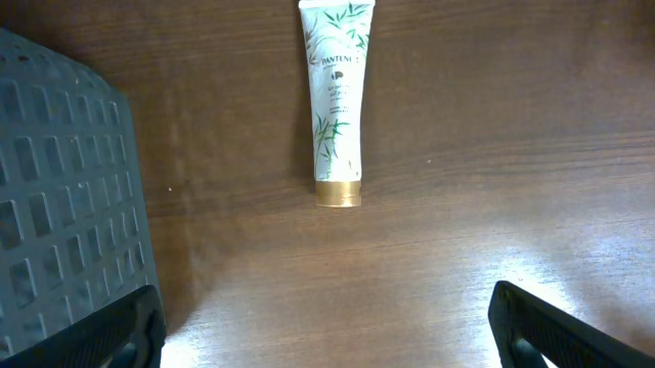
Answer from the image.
nearer item, point [91, 177] vs point [622, 64] ... point [91, 177]
point [123, 250] vs point [72, 302] closest ... point [72, 302]
sensor-to-point [64, 201] distance (centimeters) ... 23.6
point [167, 295] depth value (centimeters) ... 39.9
est. distance point [354, 91] to point [64, 201] (centimeters) ... 25.6
camera-to-point [354, 91] distance (centimeters) ... 32.8
real distance point [123, 250] to point [622, 64] (centimeters) ... 55.7
